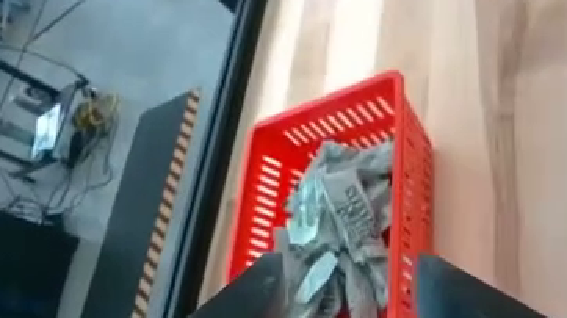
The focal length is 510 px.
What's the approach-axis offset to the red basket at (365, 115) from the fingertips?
19.1 cm
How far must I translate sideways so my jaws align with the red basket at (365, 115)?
2.4 cm to the right
